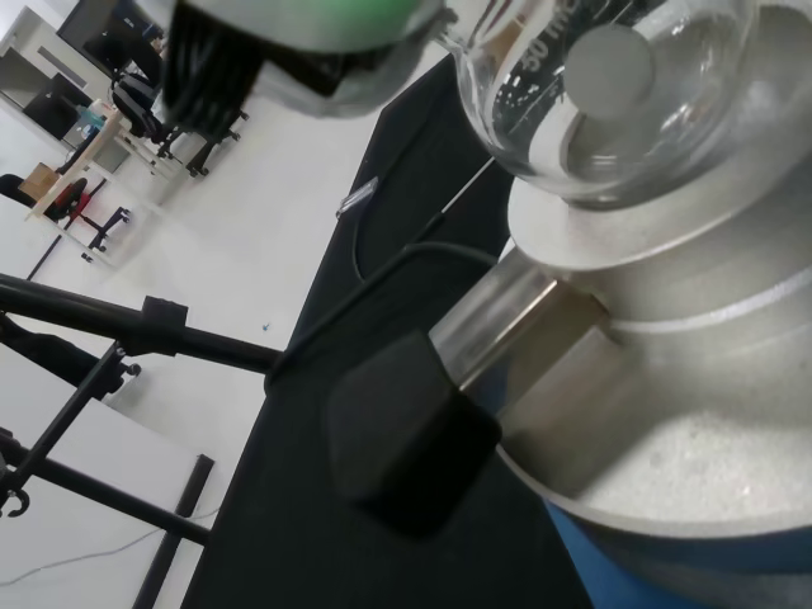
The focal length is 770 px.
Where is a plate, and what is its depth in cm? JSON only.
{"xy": [660, 240], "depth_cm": 12.2}
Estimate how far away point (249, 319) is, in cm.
289.6
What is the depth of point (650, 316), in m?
0.14
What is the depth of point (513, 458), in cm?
15.5
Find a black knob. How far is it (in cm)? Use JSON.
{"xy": [407, 430], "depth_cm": 14.7}
